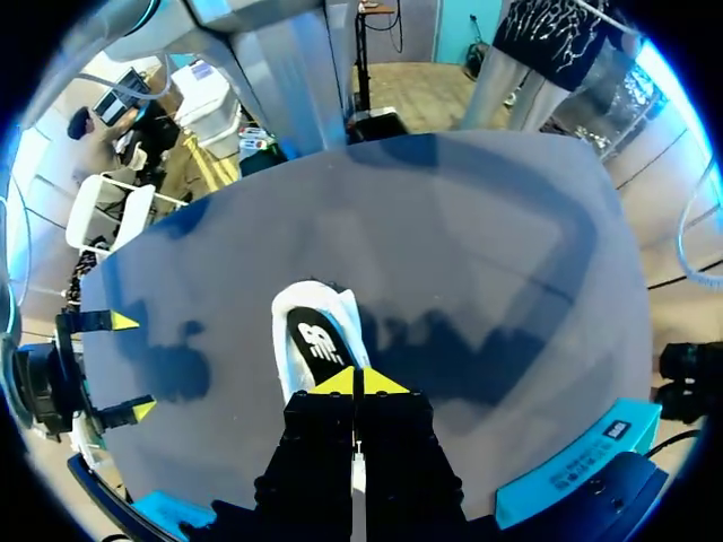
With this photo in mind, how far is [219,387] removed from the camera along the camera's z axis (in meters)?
0.297

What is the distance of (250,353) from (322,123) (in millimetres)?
641

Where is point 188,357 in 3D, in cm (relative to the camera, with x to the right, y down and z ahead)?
(-28.9, 13.7, 31.0)

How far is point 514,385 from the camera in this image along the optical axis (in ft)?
0.886

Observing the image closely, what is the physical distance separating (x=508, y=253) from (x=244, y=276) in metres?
0.403

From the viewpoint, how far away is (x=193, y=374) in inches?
11.93

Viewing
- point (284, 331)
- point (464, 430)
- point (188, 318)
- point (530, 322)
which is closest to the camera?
point (284, 331)

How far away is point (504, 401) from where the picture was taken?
266 mm

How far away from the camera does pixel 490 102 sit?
778 millimetres

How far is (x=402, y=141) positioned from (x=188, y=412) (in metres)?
0.612

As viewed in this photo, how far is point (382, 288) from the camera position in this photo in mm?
315

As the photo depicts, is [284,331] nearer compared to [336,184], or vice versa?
[284,331]

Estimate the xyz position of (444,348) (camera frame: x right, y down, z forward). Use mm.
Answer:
(112, 95, 292)

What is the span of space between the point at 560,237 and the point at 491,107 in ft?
3.096

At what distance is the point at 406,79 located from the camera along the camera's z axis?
1432mm

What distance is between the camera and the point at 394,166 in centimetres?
35.5

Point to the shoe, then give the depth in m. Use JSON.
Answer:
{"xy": [318, 340], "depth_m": 0.232}

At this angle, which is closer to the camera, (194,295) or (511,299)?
(511,299)
